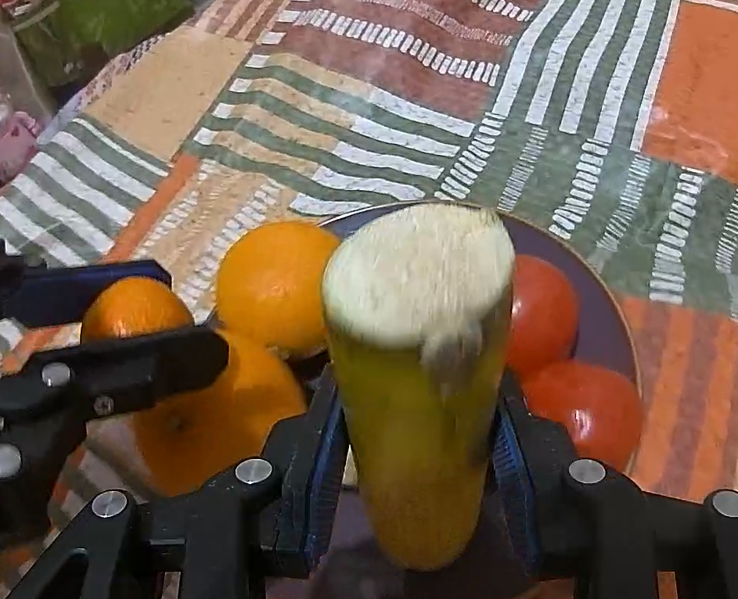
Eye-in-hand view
From the camera, how far is pixel <605, 511>? Use centimeters. A rough figure will do. Spell it out.
Answer:
six centimetres
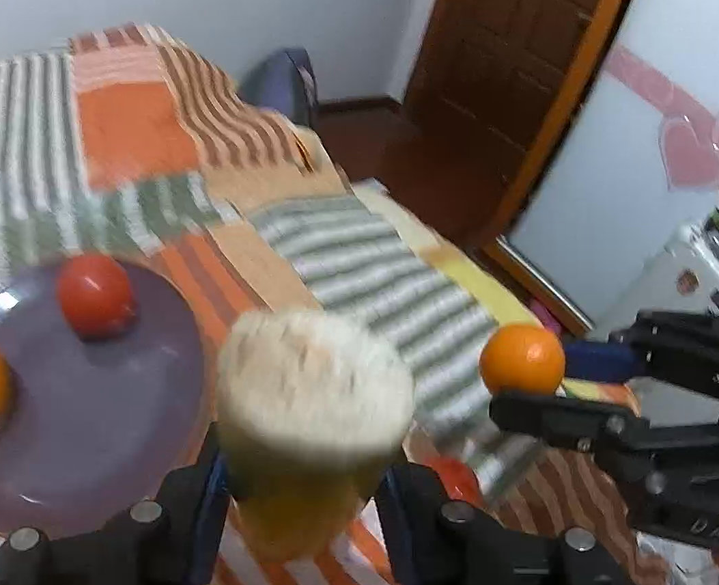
From the camera, how far is pixel <242, 61>? Use centimeters. A rough figure will do. Spell it out.
Answer:
one hundred thirty-one centimetres
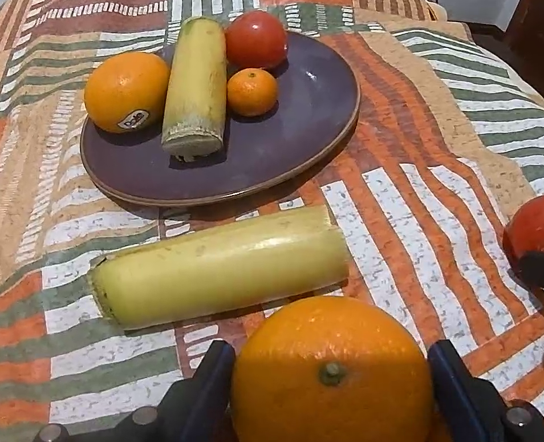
From the camera, how far is pixel <523, 353>? Use centimeters. A rough figure will do. Spell it out.
Answer:
twelve centimetres
